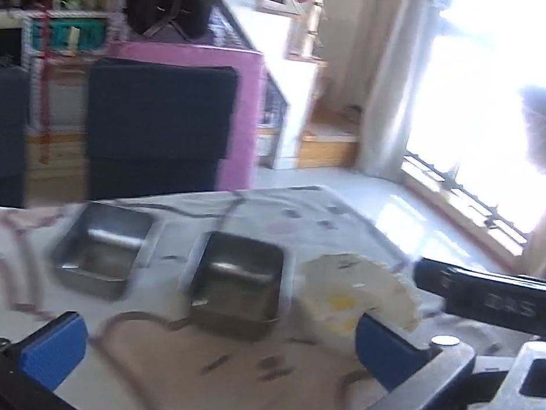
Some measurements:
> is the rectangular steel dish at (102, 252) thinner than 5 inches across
yes
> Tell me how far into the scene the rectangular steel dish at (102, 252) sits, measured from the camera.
532 millimetres.
